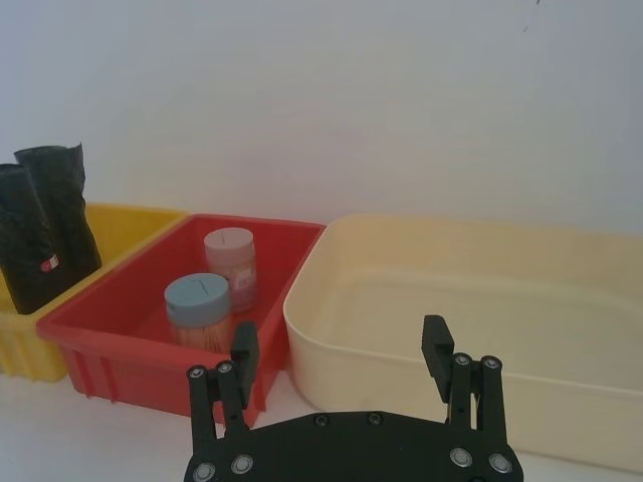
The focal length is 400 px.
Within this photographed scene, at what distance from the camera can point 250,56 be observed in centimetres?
47.1

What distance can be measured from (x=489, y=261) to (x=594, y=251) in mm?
108

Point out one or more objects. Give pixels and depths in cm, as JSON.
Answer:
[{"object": "cream tub", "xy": [451, 300], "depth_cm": 43.5}]

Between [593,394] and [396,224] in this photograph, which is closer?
[593,394]

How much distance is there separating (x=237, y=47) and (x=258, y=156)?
132 mm

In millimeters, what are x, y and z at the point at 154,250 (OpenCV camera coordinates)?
(-181, 10, 420)

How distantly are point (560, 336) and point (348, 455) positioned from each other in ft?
1.200

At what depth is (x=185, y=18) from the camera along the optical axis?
0.474 meters

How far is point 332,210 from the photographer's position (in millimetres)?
523

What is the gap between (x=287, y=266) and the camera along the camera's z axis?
0.480 m

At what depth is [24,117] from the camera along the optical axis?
57.9 cm

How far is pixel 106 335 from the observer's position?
0.283 meters

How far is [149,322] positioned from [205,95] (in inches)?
11.55

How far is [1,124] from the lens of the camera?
1.937ft

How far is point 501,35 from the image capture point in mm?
379

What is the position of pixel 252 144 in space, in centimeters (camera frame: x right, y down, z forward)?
(-9.3, -12.8, 51.9)

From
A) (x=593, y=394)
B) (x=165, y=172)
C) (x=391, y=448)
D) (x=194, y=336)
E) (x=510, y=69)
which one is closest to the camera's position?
(x=391, y=448)

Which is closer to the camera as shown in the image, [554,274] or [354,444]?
[354,444]
